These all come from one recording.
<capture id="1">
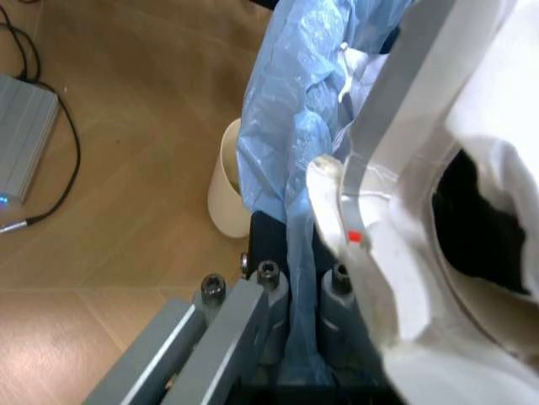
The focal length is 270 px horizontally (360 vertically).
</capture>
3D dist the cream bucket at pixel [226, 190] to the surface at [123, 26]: 662 mm
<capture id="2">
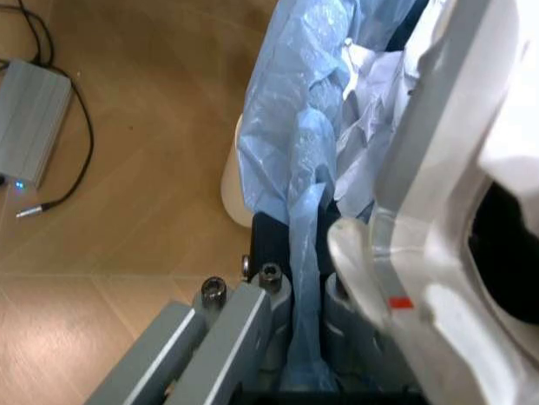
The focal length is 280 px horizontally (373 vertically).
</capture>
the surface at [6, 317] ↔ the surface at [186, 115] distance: 616 mm
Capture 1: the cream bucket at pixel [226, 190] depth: 744 mm
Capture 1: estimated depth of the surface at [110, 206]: 794 mm
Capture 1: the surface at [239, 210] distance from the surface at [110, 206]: 382 mm
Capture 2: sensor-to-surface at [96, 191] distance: 781 mm
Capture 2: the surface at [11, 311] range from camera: 643 mm
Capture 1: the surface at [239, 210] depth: 758 mm
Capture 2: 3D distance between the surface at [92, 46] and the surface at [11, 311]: 616 mm
